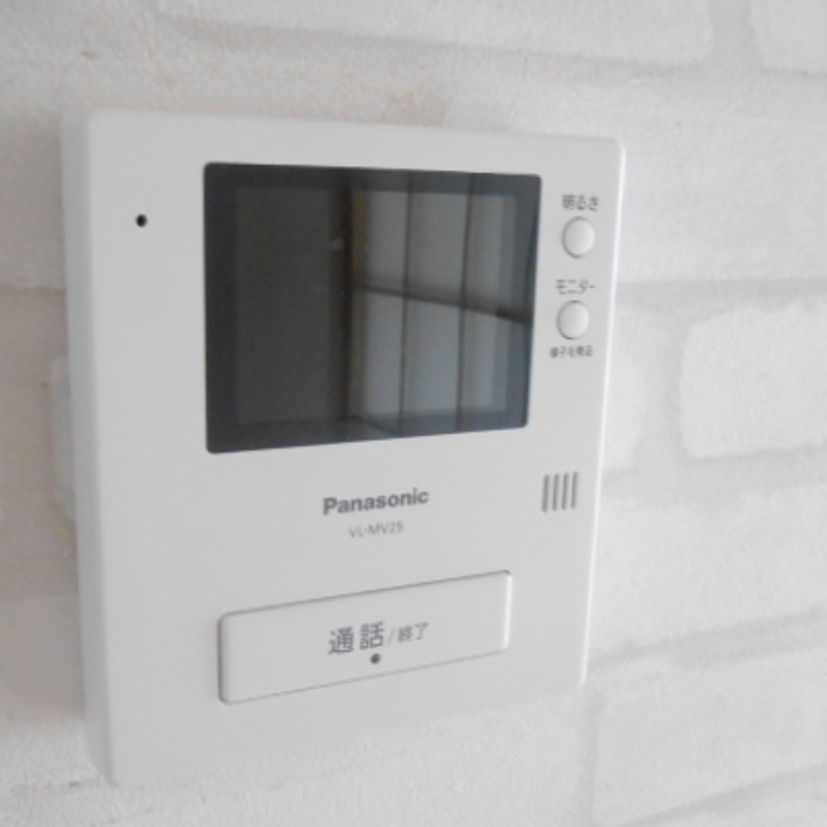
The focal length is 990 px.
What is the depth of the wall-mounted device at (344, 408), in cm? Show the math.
Edges: (214, 116), (214, 768)
True size ≈ 16.5 cm
Size in the image = 768 − 116 = 652 px
Distance from the camera = focal length × true size / size in the image = 990 × 16.5 / 652 = 25.1 cm
